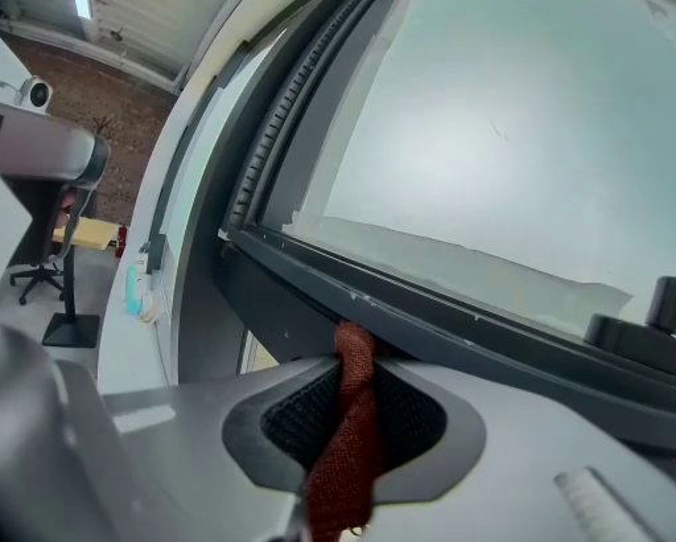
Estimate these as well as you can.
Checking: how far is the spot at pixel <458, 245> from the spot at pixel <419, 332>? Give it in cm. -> 10.3 centimetres
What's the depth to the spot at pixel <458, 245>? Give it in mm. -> 148 millimetres
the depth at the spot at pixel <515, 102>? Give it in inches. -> 4.4 inches
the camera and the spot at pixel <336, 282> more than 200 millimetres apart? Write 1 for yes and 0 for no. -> 0
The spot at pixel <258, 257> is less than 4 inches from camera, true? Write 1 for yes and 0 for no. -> 0
